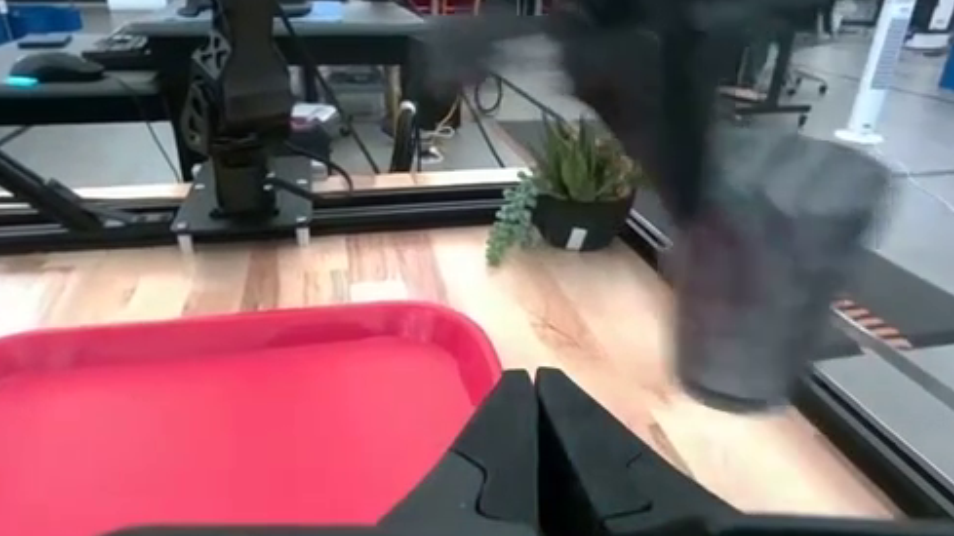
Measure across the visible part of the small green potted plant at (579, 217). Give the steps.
Real span ≈ 10.0 cm
Edges: (519, 181), (613, 237)
Apparent span = sqrt((613 - 519)^2 + (237 - 181)^2) = 109 px
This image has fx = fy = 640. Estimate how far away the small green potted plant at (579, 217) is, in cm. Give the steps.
Distance = focal length * real span / apparent span = 640 * 10.0 / 109 = 58.7 cm
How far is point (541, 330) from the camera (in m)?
0.470
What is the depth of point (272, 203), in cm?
59.9
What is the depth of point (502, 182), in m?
0.713
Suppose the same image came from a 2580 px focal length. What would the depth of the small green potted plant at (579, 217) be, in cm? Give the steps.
Distance = focal length * real span / apparent span = 2580 * 10.0 / 109 = 236.7 cm
